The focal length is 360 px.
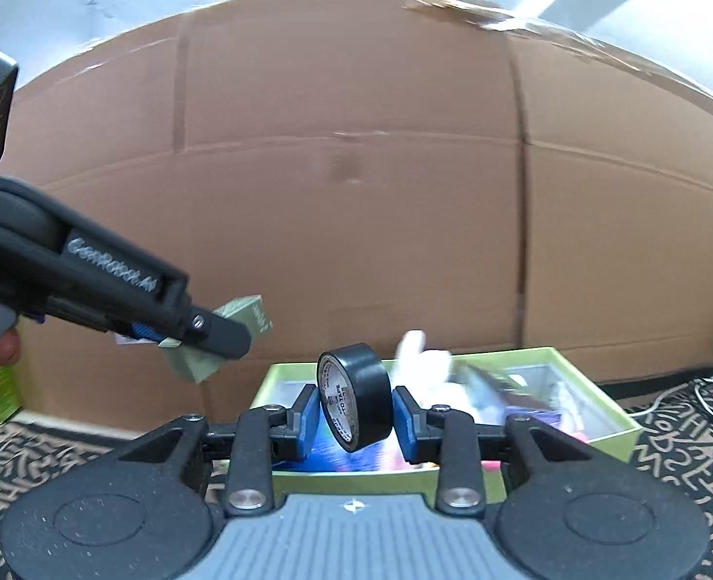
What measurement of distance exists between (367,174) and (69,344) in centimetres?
40.1

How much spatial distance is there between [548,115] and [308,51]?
255mm

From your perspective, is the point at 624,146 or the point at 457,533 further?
the point at 624,146

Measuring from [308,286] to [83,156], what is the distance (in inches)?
11.81

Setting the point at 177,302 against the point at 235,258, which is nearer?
the point at 177,302

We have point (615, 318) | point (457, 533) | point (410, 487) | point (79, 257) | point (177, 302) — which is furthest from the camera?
point (615, 318)

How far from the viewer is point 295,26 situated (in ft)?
0.948

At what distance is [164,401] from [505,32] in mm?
559

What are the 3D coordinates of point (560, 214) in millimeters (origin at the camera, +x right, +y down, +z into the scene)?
(215, -82, 337)

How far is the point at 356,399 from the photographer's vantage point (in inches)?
4.61

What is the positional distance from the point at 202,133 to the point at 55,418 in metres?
0.429

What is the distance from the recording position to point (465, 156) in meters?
0.325

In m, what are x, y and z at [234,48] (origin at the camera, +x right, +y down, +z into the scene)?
(-0.120, -0.242, 0.290)

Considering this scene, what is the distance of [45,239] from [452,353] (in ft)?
1.160

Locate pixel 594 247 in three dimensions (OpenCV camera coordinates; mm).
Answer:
(267, -51, 344)

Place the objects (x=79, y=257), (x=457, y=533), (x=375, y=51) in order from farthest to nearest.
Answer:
1. (x=375, y=51)
2. (x=79, y=257)
3. (x=457, y=533)

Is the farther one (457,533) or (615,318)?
(615,318)

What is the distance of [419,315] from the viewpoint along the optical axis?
0.353 meters

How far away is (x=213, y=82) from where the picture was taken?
29.6 centimetres

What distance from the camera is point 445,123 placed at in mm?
317

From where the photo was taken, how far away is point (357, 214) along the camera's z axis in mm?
330

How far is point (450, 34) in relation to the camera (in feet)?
0.977

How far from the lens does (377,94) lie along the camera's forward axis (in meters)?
0.309
